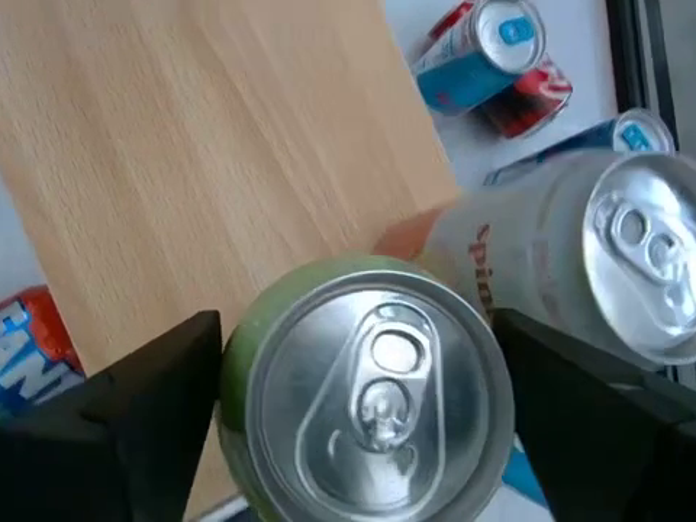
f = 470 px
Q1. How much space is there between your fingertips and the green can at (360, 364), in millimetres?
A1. about 19 millimetres

